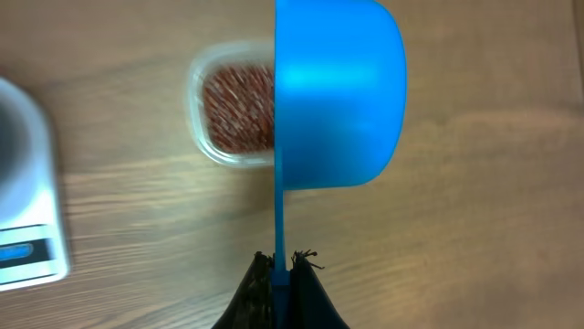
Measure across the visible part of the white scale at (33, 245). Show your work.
Physical span: about 18.4 cm
Edge pixels: (34, 103), (34, 284)
Span in the image = 284 - 103 = 181 px
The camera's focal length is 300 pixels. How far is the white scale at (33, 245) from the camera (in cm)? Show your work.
Distance = focal length * physical span / span in the image = 300 * 18.4 / 181 = 30.5 cm
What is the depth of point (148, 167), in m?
0.33
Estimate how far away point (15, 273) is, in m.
0.29
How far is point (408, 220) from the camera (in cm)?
39.7
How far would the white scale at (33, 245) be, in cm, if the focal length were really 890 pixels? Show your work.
Distance = focal length * physical span / span in the image = 890 * 18.4 / 181 = 90.5 cm
